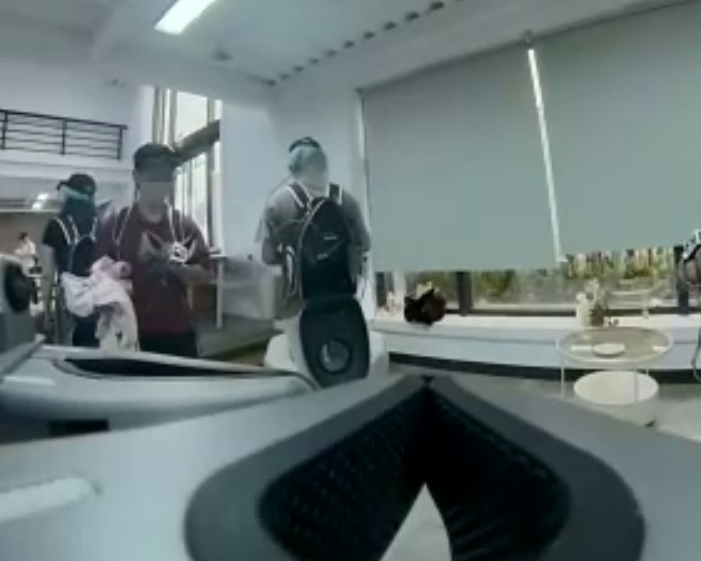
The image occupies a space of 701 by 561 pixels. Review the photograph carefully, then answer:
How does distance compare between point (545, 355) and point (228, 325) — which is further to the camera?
point (228, 325)

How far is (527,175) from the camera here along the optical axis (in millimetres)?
2391

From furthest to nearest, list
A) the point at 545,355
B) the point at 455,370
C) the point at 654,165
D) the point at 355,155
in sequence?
the point at 355,155 > the point at 455,370 > the point at 545,355 > the point at 654,165

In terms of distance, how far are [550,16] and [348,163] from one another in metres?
2.099

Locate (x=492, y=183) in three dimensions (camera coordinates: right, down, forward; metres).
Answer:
(1.049, -0.706, 2.587)

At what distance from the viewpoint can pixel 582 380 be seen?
1.842m

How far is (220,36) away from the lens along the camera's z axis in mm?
2696

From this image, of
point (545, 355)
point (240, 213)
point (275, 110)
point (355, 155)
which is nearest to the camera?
point (545, 355)

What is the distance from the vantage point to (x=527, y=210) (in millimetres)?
2449

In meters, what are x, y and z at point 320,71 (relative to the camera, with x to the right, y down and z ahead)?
(-0.351, -1.973, 3.270)

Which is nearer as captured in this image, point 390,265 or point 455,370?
point 455,370

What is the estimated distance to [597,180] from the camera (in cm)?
206.7

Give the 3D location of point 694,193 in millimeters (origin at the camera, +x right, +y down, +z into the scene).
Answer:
(2083, -442, 1664)

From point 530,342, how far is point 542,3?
93.62 inches

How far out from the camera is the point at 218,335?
377.8 cm

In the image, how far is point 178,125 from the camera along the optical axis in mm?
6429

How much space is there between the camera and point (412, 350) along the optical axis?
10.164 feet

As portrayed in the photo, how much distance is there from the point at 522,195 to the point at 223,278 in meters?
3.078

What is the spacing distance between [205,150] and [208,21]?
3.443m

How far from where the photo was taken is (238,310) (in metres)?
4.287

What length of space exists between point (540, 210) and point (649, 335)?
3.764 ft

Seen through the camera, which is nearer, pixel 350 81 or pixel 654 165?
pixel 654 165

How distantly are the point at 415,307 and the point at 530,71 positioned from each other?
80.42 inches
